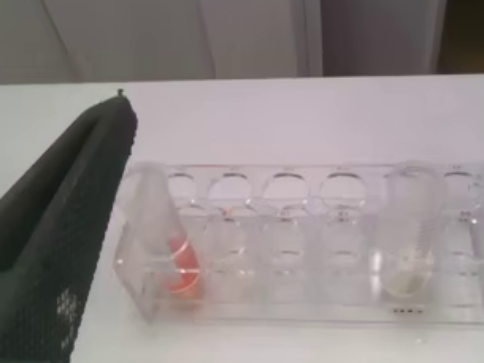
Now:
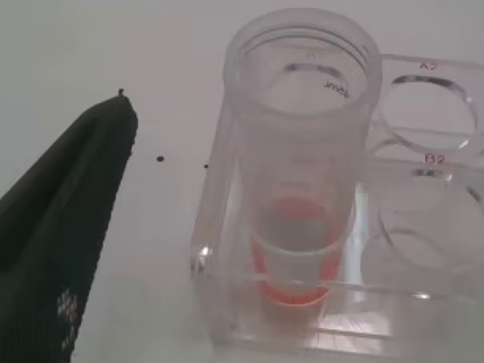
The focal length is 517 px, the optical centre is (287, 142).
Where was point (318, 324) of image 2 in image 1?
[199, 300]
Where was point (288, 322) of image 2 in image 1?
[184, 301]
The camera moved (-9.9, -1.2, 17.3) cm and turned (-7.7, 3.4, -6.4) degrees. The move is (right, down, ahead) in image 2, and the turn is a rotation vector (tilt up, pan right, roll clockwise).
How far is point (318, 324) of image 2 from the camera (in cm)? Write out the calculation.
Same point in image 1: (199, 300)
Lens distortion: small
Corrected for the turn = (199, 300) rotated by (7.7, -3.4, 6.4) degrees = (157, 216)
Disparity in x = 157 - 318 = -161 px
Pixels from centre = 157 - 287 = -130 px
Depth = (focal length * move right - pixels from centre * move ahead) / disparity = (517 * (-9.9) - (-130) * 17.3) / (-161) = (-5118.3 - (-2249)) / (-161) = -2869.3 / (-161) = 17.8 cm
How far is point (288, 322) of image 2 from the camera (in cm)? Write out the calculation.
Same point in image 1: (184, 301)
Lens distortion: small
Corrected for the turn = (184, 301) rotated by (7.7, -3.4, 6.4) degrees = (142, 216)
Disparity in x = 142 - 288 = -146 px
Pixels from centre = 142 - 287 = -145 px
Depth = (focal length * move right - pixels from centre * move ahead) / disparity = (517 * (-9.9) - (-145) * 17.3) / (-146) = (-5118.3 - (-2508.5)) / (-146) = -2609.8 / (-146) = 17.9 cm
